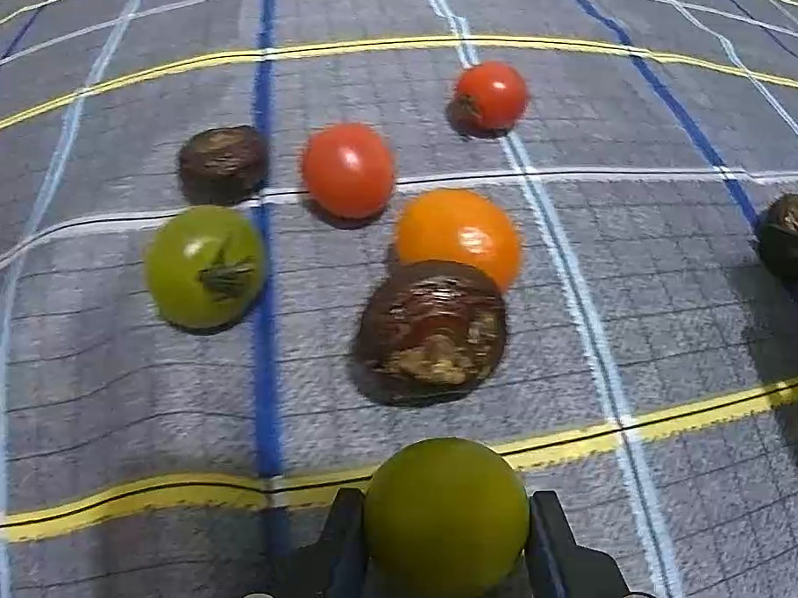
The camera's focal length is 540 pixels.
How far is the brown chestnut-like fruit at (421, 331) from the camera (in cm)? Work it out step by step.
Physical span ≈ 3.7 cm
Edges: (357, 334), (506, 328)
Span in pixels = √((506 − 357)² + (334 − 328)²) = 149 px
Depth = focal length × physical span ÷ span in pixels = 540 × 3.7 ÷ 149 = 13.4 cm
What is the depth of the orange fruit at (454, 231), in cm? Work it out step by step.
Physical span ≈ 3.6 cm
Edges: (400, 217), (520, 248)
Span in pixels = √((520 − 400)² + (248 − 217)²) = 124 px
Depth = focal length × physical span ÷ span in pixels = 540 × 3.6 ÷ 124 = 15.7 cm
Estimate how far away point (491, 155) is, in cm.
20.7
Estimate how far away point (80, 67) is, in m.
0.228
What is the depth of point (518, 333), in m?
0.167
